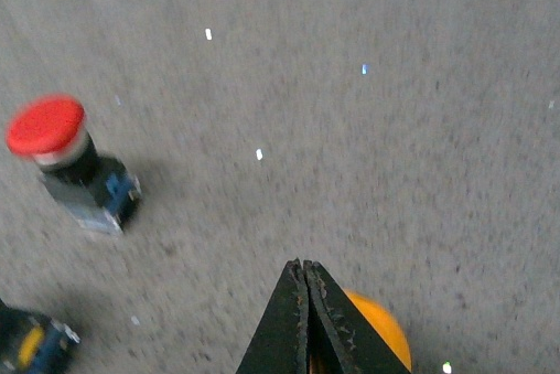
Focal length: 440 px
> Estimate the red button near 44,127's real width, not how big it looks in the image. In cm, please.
3.7 centimeters
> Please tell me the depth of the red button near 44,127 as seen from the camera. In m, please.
0.204 meters
